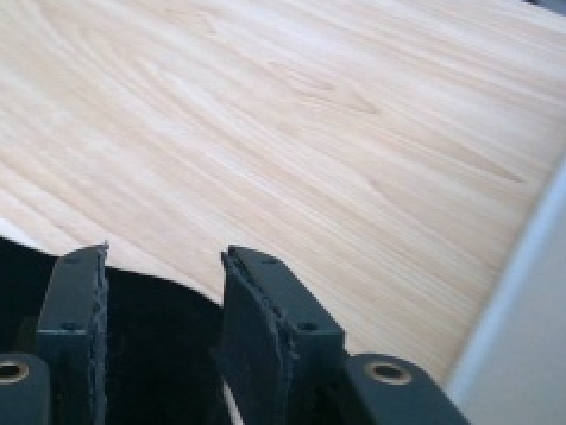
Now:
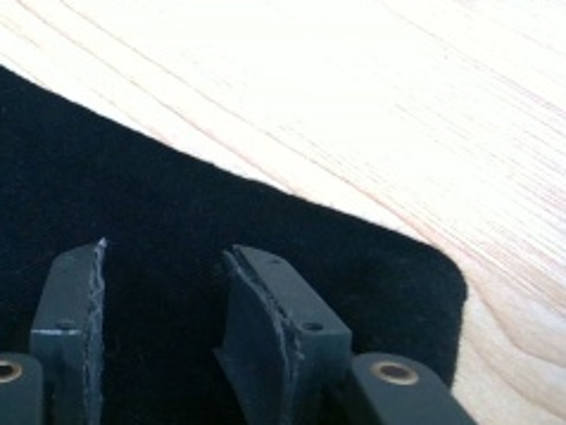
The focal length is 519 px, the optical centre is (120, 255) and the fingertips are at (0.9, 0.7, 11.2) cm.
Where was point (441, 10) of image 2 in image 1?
[269, 138]
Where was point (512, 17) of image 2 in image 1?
[321, 141]
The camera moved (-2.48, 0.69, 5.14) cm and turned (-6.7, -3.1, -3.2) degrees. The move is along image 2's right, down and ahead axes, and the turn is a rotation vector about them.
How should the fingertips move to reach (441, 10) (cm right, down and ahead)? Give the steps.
Same point in image 1: (269, 138)
Lens distortion: small
Without the rotation = (269, 138) rotated by (6.7, 3.1, 3.2) degrees = (314, 79)
Disparity in x = 314 - 441 = -127 px
Pixels from centre = 314 - 120 = 194 px
Depth = (focal length · move right - pixels from centre · move ahead) / disparity = (519 · (-2.48) - 194 · 5.14) / (-127) = (-1287.12 - 997.16) / (-127) = -2284.28 / (-127) = 18.0 cm
Right of the camera ≈ 11.3 cm
Down from the camera ≈ -8.6 cm
Offset = (right, down, depth) - fingertips = (11.3, -8.6, 18.0) - (0.9, 0.7, 11.2) = (10.4, -9.3, 6.8) cm
If I closed now, would that point be between the fingertips? no
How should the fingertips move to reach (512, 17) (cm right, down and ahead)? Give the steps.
Same point in image 1: (321, 141)
Lens distortion: small
Without the rotation = (321, 141) rotated by (6.7, 3.1, 3.2) degrees = (369, 85)
Disparity in x = 369 - 512 = -143 px
Pixels from centre = 369 - 120 = 249 px
Depth = (focal length · move right - pixels from centre · move ahead) / disparity = (519 · (-2.48) - 249 · 5.14) / (-143) = (-1287.12 - 1279.86) / (-143) = -2566.98 / (-143) = 18.0 cm
Right of the camera ≈ 13.8 cm
Down from the camera ≈ -8.4 cm
Offset = (right, down, depth) - fingertips = (13.8, -8.4, 18.0) - (0.9, 0.7, 11.2) = (12.9, -9.1, 6.8) cm
If I closed now, would that point be between the fingertips? no
